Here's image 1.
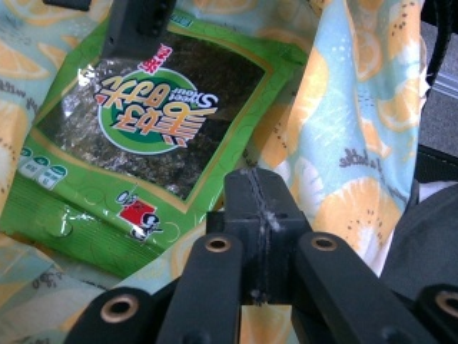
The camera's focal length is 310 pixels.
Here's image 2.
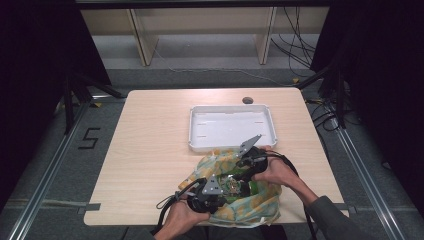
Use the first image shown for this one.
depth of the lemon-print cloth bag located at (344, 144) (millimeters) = 99
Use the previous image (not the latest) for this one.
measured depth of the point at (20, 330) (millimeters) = 92
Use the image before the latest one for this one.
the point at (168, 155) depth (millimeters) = 140
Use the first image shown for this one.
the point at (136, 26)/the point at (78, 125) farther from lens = point at (78, 125)
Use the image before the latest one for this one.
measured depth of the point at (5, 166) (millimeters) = 112
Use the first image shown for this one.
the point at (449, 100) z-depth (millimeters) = 968
